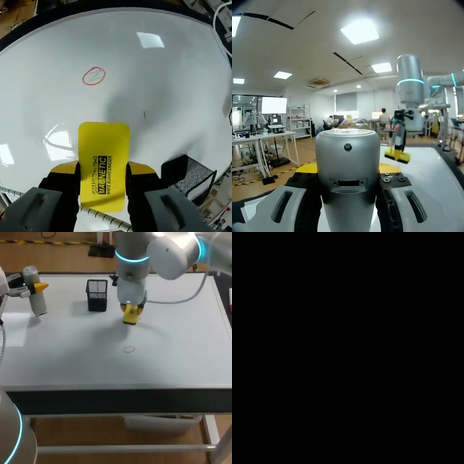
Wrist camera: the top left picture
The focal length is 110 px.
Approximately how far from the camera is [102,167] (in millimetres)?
93

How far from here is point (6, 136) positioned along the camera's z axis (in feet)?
0.527

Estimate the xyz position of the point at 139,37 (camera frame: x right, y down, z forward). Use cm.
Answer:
(5.2, -15.3, 18.0)

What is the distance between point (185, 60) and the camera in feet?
0.645

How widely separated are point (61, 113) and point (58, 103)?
18 mm

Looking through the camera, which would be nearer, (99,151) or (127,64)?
(99,151)

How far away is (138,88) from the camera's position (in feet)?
0.617

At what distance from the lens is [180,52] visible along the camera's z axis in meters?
0.194

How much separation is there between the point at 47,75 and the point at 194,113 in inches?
12.14

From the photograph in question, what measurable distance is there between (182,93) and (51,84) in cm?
25.1

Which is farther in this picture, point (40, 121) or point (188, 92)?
point (188, 92)

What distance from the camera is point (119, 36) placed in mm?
175

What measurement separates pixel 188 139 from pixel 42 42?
369 millimetres

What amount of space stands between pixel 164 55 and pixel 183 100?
3.85 inches

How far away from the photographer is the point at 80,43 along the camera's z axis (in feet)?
0.551

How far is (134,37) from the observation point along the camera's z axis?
0.179 meters

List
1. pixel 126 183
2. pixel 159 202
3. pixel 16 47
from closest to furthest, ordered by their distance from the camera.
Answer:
pixel 159 202 < pixel 126 183 < pixel 16 47

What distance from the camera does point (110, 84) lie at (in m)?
0.182

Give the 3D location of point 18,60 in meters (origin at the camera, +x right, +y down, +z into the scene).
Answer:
(-0.201, -0.119, 0.151)

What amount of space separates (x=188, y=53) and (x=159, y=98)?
5.69 inches

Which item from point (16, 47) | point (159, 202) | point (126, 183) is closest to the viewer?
point (159, 202)

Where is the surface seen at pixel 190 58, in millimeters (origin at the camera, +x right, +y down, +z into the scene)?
(179, -130, 198)

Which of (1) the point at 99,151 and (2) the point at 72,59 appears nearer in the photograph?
(1) the point at 99,151
